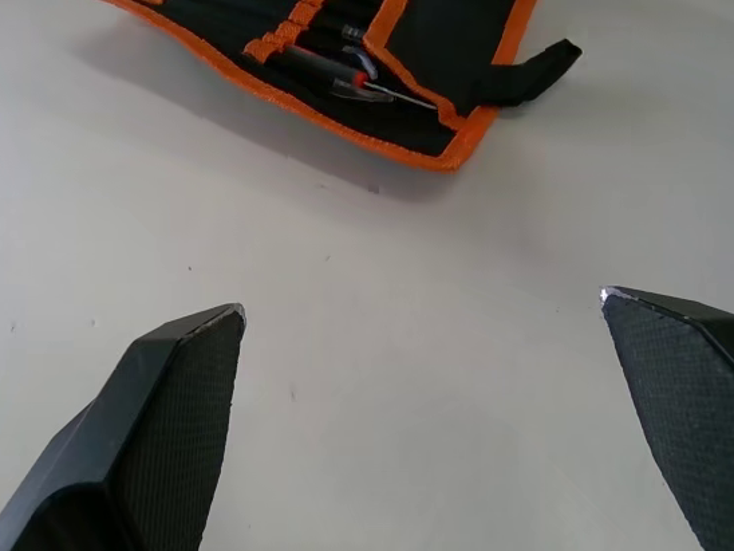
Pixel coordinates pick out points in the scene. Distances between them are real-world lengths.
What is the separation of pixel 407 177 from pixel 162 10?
13.2cm

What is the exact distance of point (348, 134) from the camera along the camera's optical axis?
0.192 meters

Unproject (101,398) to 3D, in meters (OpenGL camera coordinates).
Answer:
(-0.034, -0.016, -0.067)

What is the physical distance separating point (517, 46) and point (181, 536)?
0.799ft

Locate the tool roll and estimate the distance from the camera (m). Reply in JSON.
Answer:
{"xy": [335, 36], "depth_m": 0.232}

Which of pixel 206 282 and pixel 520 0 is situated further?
pixel 520 0

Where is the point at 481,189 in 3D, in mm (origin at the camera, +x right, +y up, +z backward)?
(44, 33, -203)

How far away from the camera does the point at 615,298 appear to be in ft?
0.311

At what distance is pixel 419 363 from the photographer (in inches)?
6.39

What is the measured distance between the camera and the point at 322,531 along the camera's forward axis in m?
0.132

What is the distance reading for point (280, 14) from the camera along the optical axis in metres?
0.233

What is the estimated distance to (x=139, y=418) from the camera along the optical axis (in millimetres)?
63

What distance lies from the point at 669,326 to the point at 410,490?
0.087 m

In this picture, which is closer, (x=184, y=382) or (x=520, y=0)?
(x=184, y=382)

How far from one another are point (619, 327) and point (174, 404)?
0.076 meters

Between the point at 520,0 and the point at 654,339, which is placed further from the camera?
the point at 520,0

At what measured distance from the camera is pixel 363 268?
0.180 metres

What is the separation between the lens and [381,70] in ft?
0.723
